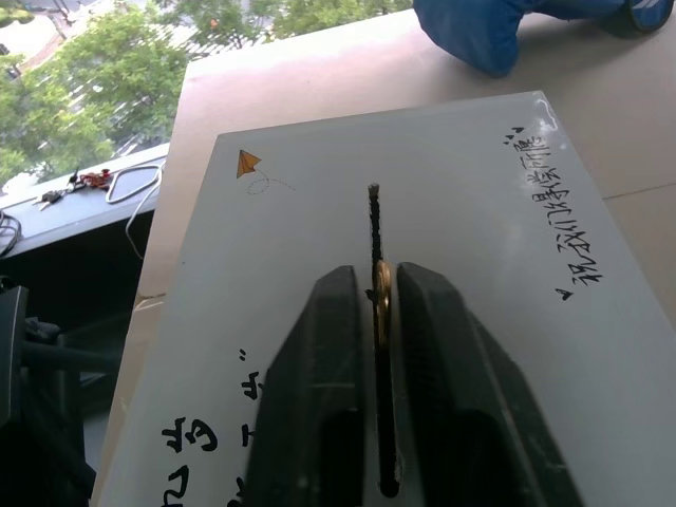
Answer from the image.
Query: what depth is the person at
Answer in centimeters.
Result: I don't see a person.
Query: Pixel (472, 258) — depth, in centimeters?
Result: 11.6 cm
